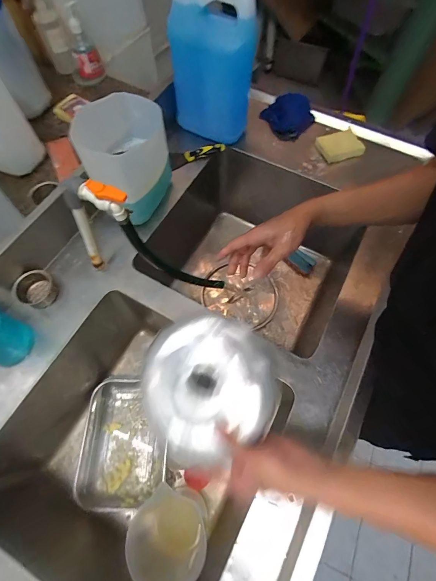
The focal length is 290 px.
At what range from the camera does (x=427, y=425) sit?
45.1 centimetres

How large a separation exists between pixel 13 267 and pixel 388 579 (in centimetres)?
166.1

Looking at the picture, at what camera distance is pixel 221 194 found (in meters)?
1.010

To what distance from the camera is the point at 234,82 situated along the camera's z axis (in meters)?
0.696

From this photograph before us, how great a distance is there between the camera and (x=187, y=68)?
66.1cm

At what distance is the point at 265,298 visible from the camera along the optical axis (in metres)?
0.932

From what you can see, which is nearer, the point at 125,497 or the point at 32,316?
the point at 32,316

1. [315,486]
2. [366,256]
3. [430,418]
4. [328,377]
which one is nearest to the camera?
[315,486]

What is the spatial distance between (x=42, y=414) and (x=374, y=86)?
2053 mm

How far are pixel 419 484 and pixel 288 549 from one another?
0.852ft

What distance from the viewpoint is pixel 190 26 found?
1.964ft

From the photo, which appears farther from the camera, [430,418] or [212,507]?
[212,507]

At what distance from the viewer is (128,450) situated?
78.6 cm

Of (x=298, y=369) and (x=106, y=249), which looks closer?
(x=298, y=369)

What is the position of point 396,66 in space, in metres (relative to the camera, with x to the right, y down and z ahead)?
(0.935, -1.173, 1.516)

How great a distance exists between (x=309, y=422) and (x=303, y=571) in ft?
0.694

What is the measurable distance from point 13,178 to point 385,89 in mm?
1867

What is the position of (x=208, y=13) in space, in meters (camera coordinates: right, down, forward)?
(-0.020, -0.563, 0.588)

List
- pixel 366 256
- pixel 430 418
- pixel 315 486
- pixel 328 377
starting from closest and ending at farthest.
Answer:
pixel 315 486 → pixel 430 418 → pixel 328 377 → pixel 366 256

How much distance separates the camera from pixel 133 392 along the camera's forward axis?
32.78 inches

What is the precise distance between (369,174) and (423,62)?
142.7 cm

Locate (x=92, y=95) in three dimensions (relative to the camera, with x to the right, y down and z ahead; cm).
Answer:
(-40.2, -62.4, 93.2)

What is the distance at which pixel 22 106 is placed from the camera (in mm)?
798
